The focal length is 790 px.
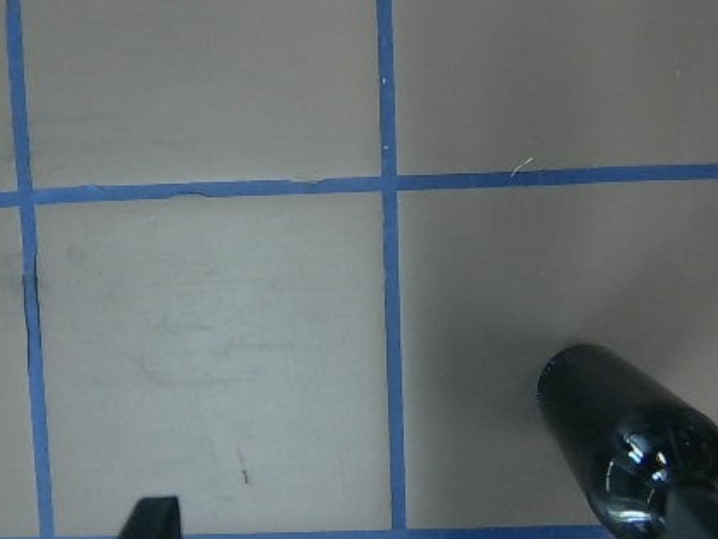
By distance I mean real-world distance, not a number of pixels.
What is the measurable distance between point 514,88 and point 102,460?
0.371m

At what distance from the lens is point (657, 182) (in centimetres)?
51.2

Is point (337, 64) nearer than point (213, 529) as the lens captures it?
Yes

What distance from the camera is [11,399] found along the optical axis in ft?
1.783

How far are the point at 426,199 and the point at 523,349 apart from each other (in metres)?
0.118

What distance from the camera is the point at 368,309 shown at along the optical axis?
20.82 inches

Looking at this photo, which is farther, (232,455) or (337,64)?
(232,455)

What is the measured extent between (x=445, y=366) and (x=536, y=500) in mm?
110

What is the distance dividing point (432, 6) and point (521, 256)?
17.3 cm

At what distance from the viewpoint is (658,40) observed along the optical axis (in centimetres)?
50.0

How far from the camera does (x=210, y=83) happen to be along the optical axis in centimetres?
51.2

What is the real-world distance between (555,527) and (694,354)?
0.148m

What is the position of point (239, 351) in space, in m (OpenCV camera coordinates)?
(-0.080, 0.054, 0.535)

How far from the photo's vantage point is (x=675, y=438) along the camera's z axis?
370 millimetres

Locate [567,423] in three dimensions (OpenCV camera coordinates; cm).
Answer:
(11.3, 8.3, 43.7)

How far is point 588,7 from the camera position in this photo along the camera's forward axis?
499mm

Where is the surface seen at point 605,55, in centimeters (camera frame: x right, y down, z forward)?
(15.8, -13.7, 50.2)

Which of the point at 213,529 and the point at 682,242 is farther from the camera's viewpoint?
the point at 213,529

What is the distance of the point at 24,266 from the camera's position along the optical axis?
0.531 m

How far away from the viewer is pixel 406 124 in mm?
512

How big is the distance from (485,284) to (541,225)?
0.053 metres
